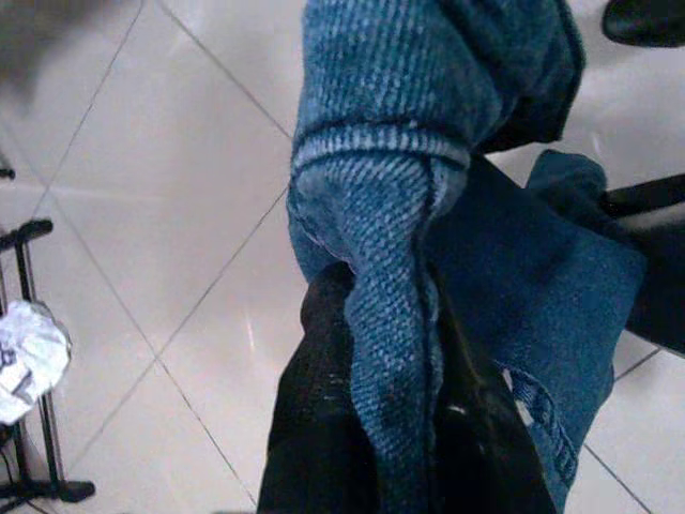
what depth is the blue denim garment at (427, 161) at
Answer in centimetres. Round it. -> 6 centimetres.
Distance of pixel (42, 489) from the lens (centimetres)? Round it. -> 102 centimetres.
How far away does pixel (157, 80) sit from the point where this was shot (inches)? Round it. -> 34 inches.
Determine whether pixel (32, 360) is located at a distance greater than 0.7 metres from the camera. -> Yes.
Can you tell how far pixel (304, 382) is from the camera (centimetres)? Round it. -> 6 centimetres.
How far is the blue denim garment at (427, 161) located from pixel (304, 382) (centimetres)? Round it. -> 4 centimetres.
